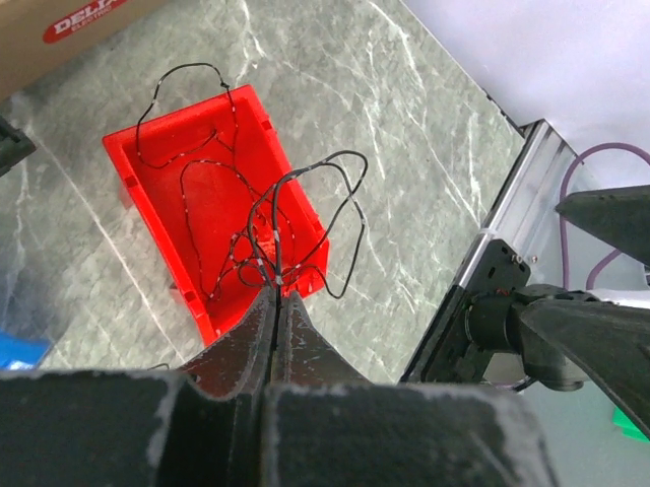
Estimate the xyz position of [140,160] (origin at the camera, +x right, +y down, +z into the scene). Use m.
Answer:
(-0.145, -0.065, 0.337)

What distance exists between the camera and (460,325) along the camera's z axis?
498 mm

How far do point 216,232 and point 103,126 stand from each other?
0.428 feet

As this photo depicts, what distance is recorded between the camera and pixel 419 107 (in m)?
0.514

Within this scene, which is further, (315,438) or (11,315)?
(11,315)

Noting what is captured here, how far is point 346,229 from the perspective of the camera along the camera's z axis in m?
0.455

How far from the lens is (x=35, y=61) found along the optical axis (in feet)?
0.983

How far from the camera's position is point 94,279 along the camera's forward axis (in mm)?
345

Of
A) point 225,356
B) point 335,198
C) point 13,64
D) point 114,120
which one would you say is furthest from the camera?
point 335,198

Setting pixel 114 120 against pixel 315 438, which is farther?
pixel 114 120

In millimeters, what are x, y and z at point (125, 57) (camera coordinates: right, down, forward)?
(-174, -162, 371)

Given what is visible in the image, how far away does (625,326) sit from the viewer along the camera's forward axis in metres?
0.146

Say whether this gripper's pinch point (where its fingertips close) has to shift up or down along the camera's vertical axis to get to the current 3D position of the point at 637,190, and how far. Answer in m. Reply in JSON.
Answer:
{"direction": "up", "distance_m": 0.042}

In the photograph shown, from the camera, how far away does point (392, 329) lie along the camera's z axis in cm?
46.9

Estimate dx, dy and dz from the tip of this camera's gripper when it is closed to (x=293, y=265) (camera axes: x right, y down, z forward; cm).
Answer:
(-1.4, 0.1, 23.9)

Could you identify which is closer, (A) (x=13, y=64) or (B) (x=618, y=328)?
(B) (x=618, y=328)

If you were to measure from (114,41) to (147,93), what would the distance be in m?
0.052

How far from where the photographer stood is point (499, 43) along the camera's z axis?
540 mm

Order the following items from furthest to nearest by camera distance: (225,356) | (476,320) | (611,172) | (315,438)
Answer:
(611,172) → (476,320) → (225,356) → (315,438)

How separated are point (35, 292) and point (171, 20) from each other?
0.869 ft

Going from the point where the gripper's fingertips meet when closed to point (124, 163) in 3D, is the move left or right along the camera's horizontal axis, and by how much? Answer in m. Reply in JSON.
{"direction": "left", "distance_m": 0.121}

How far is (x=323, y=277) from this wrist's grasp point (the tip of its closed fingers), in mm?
235

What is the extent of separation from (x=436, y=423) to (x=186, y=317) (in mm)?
370

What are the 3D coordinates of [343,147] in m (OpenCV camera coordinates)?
(0.019, -0.100, 0.462)

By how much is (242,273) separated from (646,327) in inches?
12.18

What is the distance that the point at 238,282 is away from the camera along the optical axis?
394mm

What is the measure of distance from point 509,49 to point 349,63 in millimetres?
210
